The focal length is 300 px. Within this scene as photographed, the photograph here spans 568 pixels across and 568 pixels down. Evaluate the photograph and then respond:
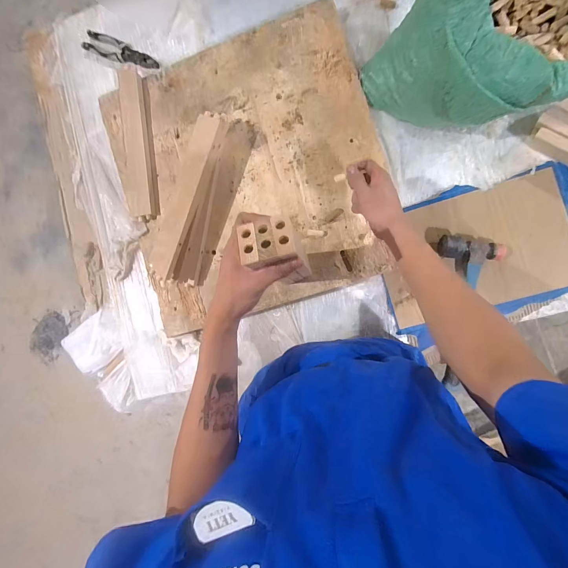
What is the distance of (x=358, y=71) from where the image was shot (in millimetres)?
640

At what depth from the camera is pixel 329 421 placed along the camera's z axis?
31.1 cm

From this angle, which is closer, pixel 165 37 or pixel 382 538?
pixel 382 538

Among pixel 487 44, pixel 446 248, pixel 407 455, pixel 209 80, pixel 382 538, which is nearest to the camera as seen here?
pixel 382 538

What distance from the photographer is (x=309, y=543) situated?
18.6cm

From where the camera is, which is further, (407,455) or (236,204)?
(236,204)

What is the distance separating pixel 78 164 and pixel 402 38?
2.589ft

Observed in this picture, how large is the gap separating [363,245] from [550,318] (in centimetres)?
121.7

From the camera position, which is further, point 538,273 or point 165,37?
point 165,37

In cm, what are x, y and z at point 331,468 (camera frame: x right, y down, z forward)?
(3.8, 14.6, 23.8)

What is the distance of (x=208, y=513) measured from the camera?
0.228m

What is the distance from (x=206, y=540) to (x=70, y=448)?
2.123 meters

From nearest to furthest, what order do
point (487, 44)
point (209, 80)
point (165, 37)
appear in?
point (487, 44), point (209, 80), point (165, 37)

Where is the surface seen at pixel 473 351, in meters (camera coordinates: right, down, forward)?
(0.232, 0.083, 0.369)

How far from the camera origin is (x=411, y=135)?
2.187 feet

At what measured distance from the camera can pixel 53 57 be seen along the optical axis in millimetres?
757

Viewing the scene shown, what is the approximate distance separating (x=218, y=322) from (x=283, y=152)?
1.465 feet

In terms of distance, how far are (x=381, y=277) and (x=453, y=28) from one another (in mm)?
433

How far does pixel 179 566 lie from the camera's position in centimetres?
22.0

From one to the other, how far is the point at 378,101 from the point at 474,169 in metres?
0.253

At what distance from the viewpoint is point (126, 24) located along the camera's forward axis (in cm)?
74.6

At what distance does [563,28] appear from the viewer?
1.619 ft

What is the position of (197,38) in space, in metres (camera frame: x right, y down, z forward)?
(-0.207, -0.589, 0.723)
